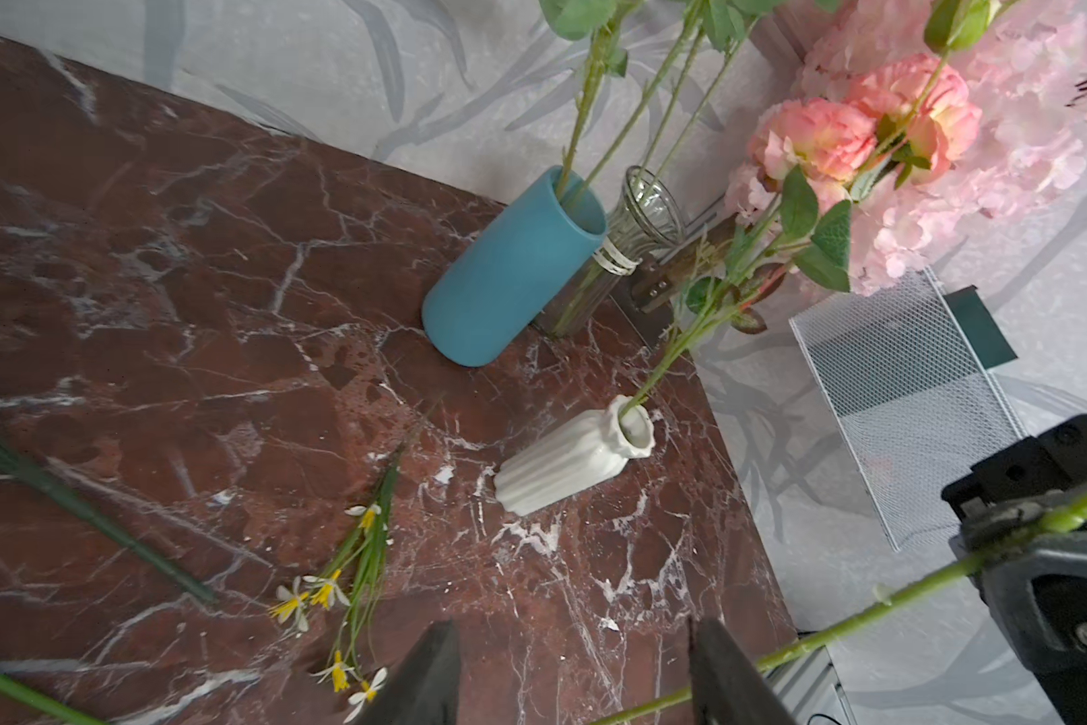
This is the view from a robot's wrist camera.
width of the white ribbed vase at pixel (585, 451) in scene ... 5.7cm.
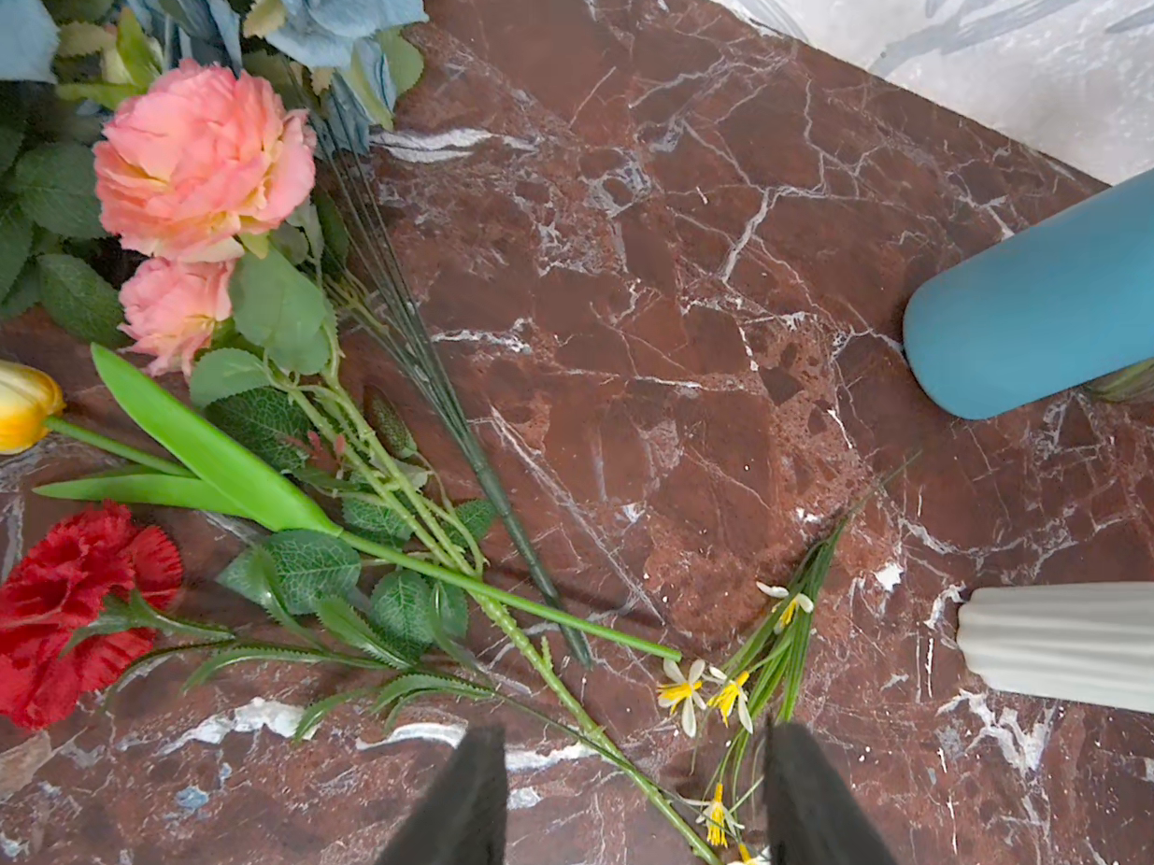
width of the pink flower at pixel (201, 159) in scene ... 7.2cm.
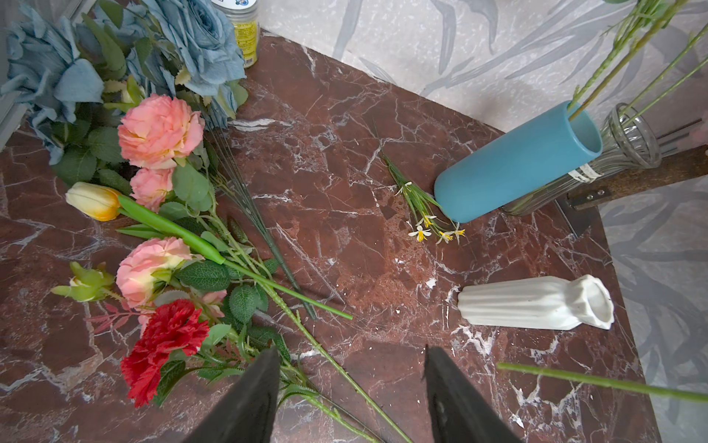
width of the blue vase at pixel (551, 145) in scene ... 8.2cm.
